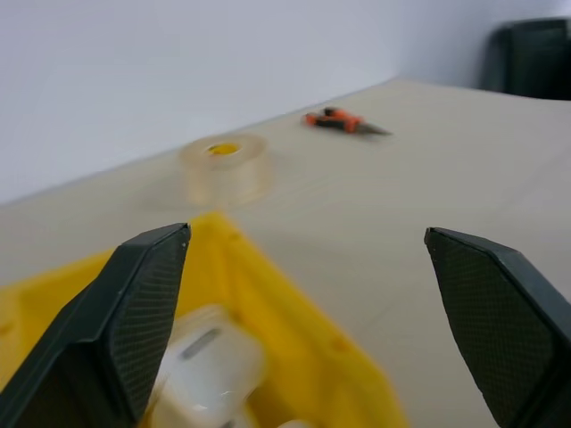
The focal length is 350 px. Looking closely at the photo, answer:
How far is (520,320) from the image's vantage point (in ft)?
0.208

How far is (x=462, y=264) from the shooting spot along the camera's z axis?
0.272ft

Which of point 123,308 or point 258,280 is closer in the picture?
point 123,308

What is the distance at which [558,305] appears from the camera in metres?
0.060

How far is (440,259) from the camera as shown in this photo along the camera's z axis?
95 millimetres

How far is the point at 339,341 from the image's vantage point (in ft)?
0.495

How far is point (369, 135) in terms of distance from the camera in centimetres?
60.8

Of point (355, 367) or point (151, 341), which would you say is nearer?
point (151, 341)

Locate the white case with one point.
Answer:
[209, 370]

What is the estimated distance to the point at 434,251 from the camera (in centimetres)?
9.9

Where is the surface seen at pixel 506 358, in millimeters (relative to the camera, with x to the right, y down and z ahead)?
(43, 27, 67)

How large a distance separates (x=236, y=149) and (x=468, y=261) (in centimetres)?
40.1

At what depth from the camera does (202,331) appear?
0.714 ft

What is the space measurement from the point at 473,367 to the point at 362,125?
1.921 feet

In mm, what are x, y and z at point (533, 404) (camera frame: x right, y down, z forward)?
(44, 33, 62)

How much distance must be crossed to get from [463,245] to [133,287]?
0.072m

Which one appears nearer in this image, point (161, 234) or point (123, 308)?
point (123, 308)

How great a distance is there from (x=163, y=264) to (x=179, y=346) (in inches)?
5.89
